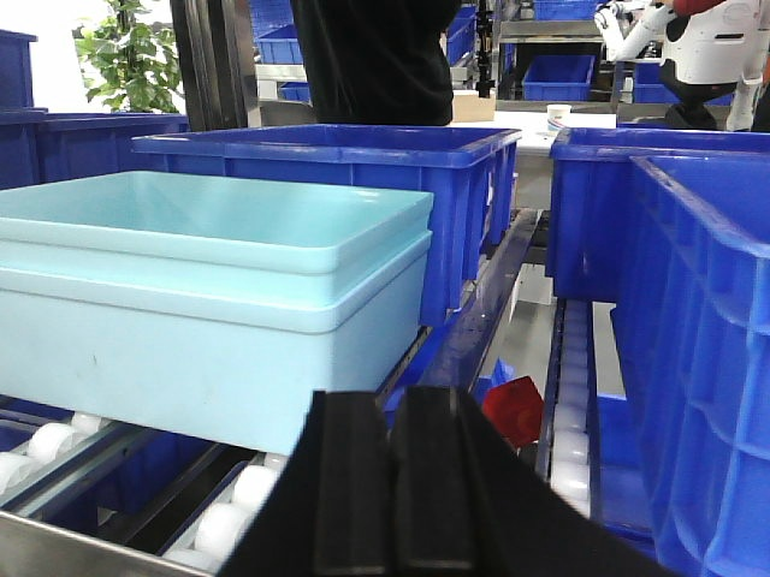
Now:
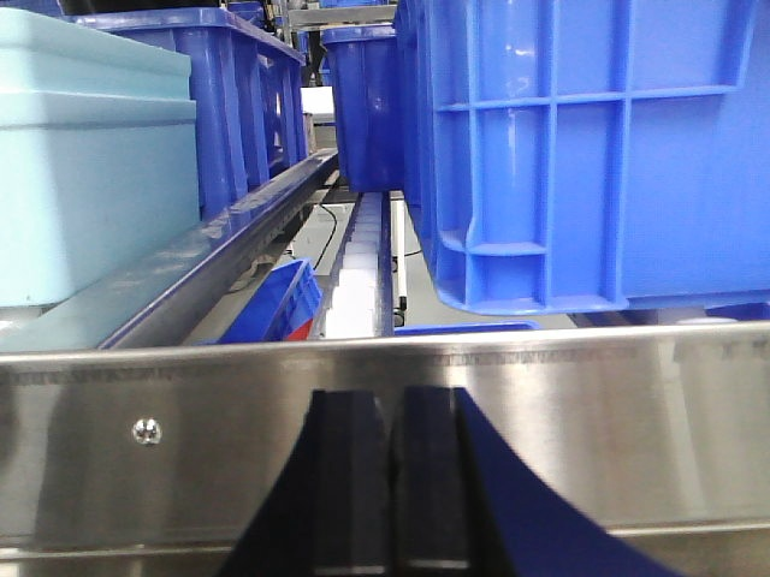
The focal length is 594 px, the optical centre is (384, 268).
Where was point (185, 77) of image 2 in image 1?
[427, 214]
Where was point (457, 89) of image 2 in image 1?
[720, 407]
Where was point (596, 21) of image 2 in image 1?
out of view
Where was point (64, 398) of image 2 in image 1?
out of view
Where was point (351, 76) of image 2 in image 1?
[575, 188]
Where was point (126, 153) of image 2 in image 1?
[378, 313]
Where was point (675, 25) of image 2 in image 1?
out of view
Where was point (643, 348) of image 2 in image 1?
out of view
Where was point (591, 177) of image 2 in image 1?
out of view
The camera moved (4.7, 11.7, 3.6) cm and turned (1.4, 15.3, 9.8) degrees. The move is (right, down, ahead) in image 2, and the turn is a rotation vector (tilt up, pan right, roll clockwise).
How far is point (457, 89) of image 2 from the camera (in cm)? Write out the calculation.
In image 1: (720, 407)
Lens distortion: small
Corrected for the turn = (720, 407) rotated by (-1.4, -15.3, -9.8) degrees = (553, 366)
Parallax in y = 366 - 89 = 277 px
Pixels from centre = 366 - 268 = 98 px
Depth = (focal length * move down - pixels from centre * move ahead) / parallax = (594 * 11.7 - 98 * 3.6) / 277 = (6949.8 - 352.8) / 277 = 6597 / 277 = 23.8 cm
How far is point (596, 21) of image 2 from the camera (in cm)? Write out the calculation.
In image 1: out of view, so can't triangulate
Depth by eye: about 21.7 cm
